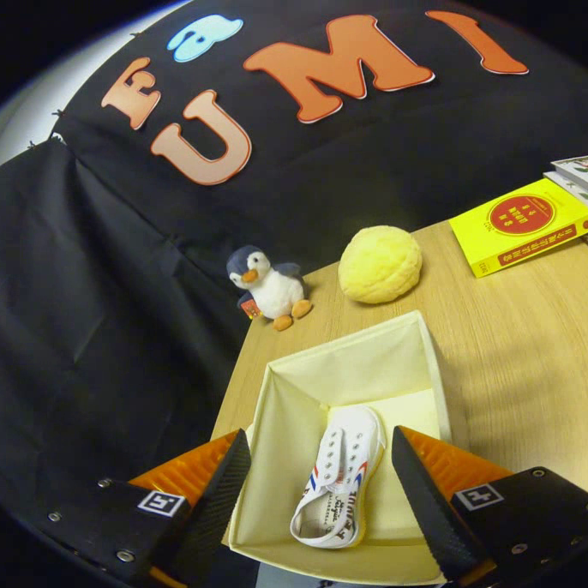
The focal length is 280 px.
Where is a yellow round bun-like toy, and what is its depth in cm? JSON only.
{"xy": [380, 264], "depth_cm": 46.9}
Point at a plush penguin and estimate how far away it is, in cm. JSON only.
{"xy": [271, 288], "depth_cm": 62.9}
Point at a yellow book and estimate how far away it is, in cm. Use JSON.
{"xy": [519, 225], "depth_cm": 37.7}
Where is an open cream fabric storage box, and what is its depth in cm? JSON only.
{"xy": [291, 404], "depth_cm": 33.5}
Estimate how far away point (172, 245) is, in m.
0.888
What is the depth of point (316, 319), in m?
0.648
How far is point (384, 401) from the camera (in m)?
0.366
